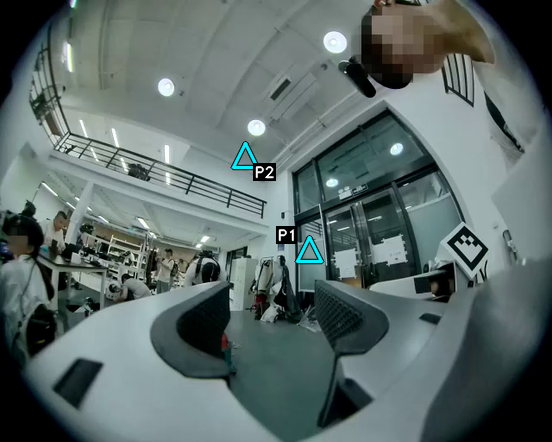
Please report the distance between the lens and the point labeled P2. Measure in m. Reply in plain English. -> About 4.78m from the camera.
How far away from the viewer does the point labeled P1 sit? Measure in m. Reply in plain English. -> Around 3.31m.
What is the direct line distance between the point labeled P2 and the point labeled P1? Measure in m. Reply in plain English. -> 4.14m or so.
